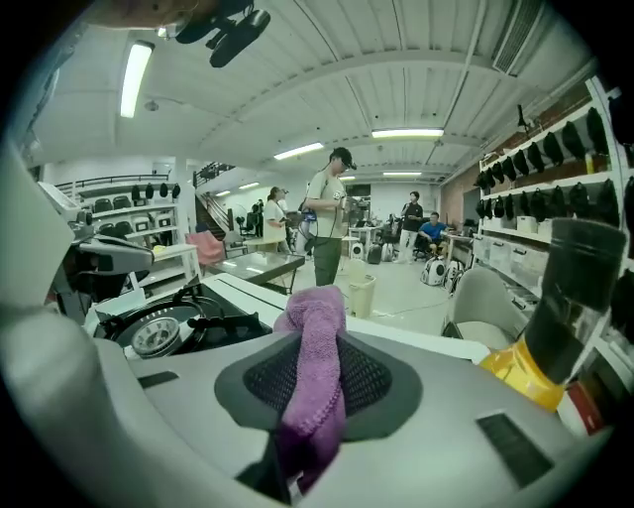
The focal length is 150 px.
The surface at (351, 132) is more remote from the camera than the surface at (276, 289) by 1.3 meters.
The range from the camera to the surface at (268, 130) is 2.5 meters.
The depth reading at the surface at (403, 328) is 1.3 meters.
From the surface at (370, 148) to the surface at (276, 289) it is 4.1 meters.
